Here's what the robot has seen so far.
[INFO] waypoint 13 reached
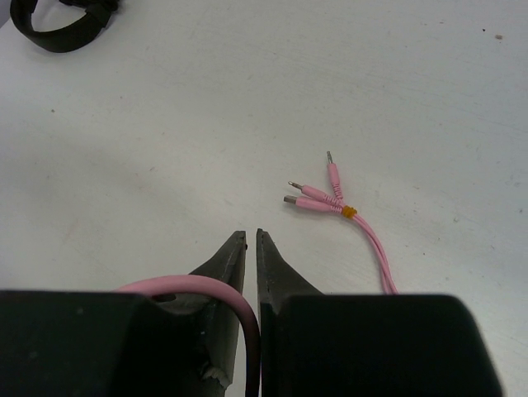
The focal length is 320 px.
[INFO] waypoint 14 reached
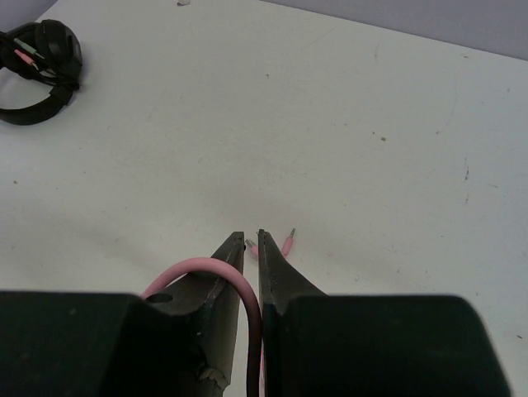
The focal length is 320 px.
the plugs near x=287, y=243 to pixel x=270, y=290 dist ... 12.0 inches
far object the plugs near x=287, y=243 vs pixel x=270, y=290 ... The plugs near x=287, y=243
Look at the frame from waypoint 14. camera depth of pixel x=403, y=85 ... 18.7 inches
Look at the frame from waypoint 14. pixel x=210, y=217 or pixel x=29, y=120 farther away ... Pixel x=29, y=120
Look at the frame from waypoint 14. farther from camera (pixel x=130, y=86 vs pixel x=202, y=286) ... Pixel x=130, y=86
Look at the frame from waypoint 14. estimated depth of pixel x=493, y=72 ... 18.5 inches
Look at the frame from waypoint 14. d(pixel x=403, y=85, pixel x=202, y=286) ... 19.3 inches
